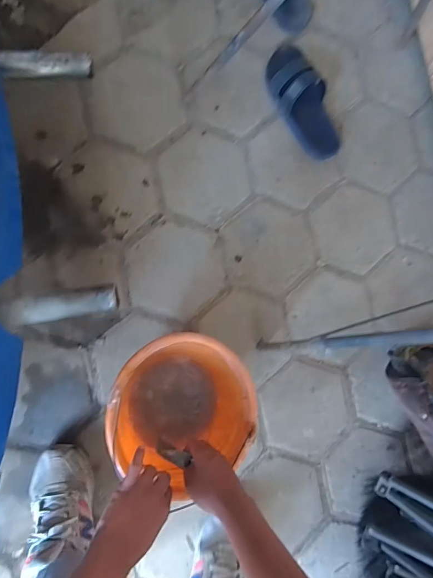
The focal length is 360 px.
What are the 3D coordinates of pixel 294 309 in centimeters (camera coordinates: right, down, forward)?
(16.8, 4.5, 77.9)

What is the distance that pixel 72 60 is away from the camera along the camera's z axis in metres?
0.500

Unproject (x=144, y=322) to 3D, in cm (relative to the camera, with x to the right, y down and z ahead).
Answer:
(-14.3, 6.7, 72.6)

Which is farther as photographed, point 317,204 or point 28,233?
point 317,204

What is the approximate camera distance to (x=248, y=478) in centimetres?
74.7

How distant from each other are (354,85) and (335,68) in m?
0.059

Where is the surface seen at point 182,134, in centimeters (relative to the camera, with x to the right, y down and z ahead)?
(-7.1, -32.4, 76.0)

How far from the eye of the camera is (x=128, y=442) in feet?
1.994

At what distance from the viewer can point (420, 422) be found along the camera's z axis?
682 mm

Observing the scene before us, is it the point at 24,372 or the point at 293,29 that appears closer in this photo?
the point at 24,372

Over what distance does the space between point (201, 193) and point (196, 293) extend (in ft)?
0.694

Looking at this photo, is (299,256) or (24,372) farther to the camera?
(299,256)

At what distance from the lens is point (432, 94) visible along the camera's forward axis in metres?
0.863

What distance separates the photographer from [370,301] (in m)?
0.812

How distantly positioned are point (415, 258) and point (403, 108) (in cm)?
35.7

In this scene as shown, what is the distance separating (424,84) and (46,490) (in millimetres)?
1184

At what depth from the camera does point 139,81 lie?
2.461ft

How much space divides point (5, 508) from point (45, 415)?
18.2 centimetres

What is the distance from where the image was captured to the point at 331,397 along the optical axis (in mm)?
787

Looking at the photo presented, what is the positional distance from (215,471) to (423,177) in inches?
30.72

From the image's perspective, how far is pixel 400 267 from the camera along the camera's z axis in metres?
0.841
